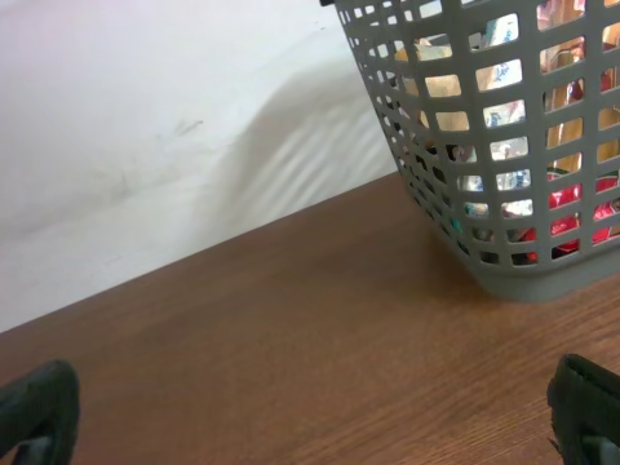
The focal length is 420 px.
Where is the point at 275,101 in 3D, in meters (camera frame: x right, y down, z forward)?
(-0.046, -0.178, 0.576)

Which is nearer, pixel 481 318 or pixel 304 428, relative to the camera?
pixel 304 428

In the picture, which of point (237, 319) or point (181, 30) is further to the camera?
point (181, 30)

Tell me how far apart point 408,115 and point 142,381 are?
348mm

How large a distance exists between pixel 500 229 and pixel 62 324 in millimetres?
570

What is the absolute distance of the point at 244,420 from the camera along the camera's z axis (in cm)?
32.9

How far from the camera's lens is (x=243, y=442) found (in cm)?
31.2

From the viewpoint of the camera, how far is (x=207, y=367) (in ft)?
1.31

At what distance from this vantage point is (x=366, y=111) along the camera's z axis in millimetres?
604

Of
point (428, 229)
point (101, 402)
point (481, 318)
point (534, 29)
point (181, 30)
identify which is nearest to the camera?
point (534, 29)

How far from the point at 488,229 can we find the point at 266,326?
0.24 m

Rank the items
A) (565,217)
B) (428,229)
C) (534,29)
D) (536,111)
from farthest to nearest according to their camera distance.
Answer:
(428,229) > (565,217) > (536,111) > (534,29)

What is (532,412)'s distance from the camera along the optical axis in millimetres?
250

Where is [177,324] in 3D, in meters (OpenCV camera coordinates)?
(-0.149, 0.105, 0.485)

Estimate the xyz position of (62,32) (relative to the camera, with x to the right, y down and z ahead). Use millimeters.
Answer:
(-288, -233, 507)

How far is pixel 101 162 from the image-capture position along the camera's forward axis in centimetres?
56.7

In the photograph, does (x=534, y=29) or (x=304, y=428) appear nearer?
(x=534, y=29)

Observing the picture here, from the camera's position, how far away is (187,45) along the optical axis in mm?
532

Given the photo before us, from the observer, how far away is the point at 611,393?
70 mm

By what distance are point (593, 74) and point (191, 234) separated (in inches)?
20.98

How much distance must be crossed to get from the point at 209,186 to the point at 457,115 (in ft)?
1.38

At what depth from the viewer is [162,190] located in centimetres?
59.6

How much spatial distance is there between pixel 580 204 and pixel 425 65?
0.14 meters
